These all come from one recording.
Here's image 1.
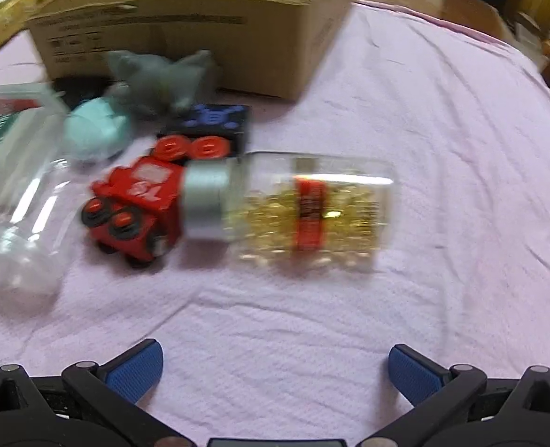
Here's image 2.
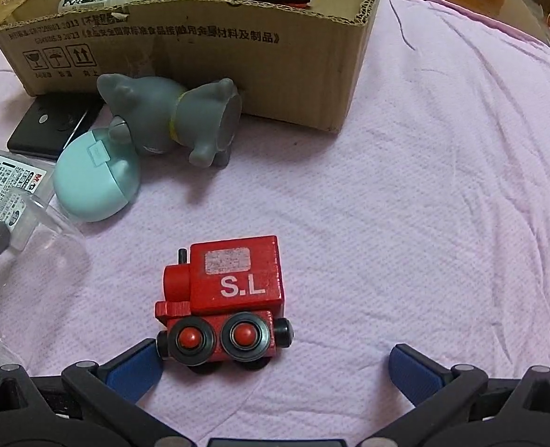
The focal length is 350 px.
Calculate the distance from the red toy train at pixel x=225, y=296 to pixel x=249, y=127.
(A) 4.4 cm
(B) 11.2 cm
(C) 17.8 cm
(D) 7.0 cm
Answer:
(B)
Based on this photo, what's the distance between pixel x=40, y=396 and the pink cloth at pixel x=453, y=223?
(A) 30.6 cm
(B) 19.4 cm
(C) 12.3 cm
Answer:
(B)
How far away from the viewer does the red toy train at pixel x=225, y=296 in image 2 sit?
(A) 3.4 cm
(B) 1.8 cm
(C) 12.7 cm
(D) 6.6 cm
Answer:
(C)
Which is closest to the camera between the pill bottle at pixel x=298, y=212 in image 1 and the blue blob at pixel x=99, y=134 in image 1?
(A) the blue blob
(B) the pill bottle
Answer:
(B)
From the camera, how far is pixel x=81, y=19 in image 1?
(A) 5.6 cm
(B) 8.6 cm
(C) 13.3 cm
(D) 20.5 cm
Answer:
(D)
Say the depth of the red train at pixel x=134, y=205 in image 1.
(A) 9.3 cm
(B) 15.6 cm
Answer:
(B)
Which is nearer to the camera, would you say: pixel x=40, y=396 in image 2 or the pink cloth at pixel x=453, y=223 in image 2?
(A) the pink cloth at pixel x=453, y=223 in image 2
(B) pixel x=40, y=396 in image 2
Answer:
(B)
